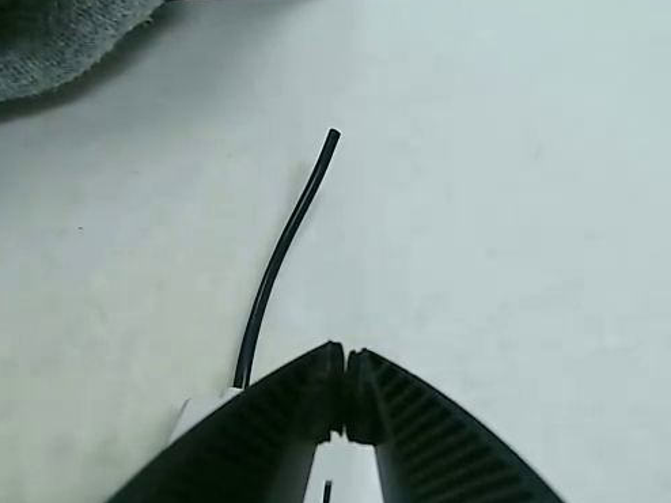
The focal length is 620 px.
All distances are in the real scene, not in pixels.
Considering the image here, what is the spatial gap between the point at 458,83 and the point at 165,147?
147 millimetres

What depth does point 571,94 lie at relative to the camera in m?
0.307

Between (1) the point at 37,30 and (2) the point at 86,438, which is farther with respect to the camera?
(1) the point at 37,30

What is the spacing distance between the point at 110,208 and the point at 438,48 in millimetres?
187

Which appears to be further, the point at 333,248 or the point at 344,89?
the point at 344,89

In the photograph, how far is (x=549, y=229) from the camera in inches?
10.05

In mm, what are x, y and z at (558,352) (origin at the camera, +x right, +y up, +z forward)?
(81, -37, 221)

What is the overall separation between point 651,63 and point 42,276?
31.0 cm

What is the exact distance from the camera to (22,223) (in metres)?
0.258

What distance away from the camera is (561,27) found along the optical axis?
0.341m

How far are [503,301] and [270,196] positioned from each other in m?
0.106

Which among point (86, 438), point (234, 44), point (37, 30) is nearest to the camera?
point (86, 438)

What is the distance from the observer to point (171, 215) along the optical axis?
0.259m

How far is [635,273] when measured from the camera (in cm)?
24.1

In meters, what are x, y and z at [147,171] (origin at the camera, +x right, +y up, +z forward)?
(-0.082, 0.035, 0.275)

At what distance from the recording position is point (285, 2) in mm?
358

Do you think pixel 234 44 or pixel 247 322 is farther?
pixel 234 44

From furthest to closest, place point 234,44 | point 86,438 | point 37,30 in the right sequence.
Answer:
point 234,44, point 37,30, point 86,438

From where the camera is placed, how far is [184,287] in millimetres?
237

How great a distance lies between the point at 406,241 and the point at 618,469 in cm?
11.2

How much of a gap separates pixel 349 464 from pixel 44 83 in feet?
0.683

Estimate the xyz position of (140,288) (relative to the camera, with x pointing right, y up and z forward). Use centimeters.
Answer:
(-7.4, -1.4, 23.7)

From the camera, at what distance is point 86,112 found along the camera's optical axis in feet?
0.985
